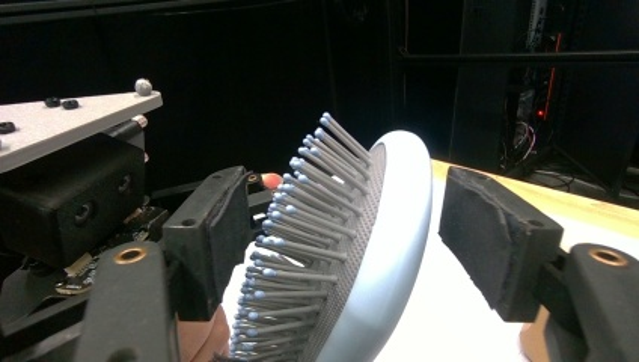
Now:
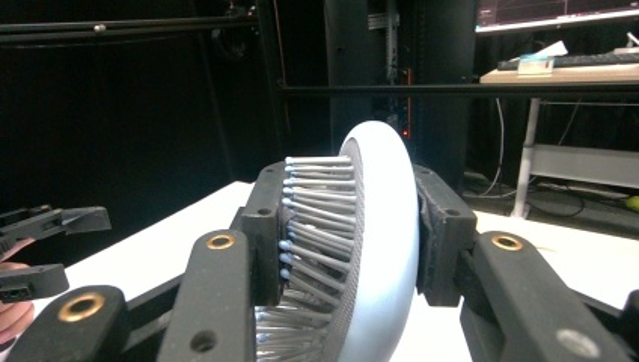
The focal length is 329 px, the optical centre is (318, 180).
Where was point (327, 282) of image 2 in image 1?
moved
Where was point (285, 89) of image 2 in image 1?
[407, 57]
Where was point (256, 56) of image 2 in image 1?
[379, 20]
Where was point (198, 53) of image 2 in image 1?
[319, 17]
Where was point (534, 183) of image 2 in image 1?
out of view
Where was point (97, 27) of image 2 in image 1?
out of view
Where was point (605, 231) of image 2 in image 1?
out of view
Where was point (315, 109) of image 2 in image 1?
[439, 80]
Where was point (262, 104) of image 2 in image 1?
[379, 74]
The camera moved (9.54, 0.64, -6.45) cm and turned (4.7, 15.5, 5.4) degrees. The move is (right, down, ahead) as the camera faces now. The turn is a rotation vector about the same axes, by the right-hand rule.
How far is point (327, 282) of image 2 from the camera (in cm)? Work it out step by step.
Match in image 1: it moved, so can't triangulate
Depth: about 8.3 cm
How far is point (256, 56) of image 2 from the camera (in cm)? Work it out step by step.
Match in image 1: (379, 20)
Lens distortion: small
Without the rotation = (379, 20) rotated by (-4.7, -15.5, -5.4) degrees = (275, 53)
Parallax in x = 275 - 256 = 19 px
Pixels from centre = 275 - 318 = -43 px
Depth = (focal length * move right - pixels from centre * move ahead) / parallax = (329 * 9.54 - (-43) * (-6.45)) / 19 = (3138.66 - 277.35) / 19 = 2861.31 / 19 = 150.6 cm
